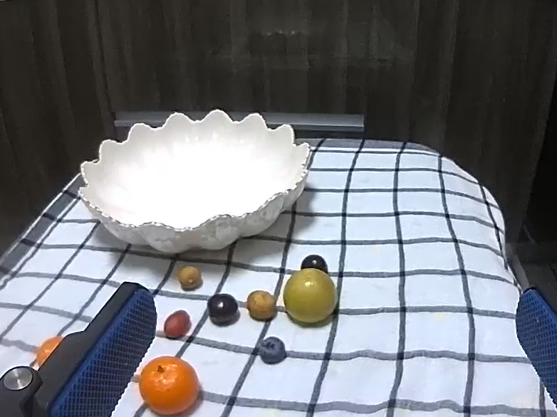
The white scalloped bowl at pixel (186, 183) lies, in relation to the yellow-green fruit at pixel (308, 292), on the left side of it in the image.
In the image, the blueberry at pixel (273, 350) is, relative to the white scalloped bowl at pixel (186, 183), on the right.
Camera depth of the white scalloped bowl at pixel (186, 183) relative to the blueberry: farther.
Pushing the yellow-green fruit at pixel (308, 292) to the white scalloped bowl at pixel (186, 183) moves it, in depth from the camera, farther
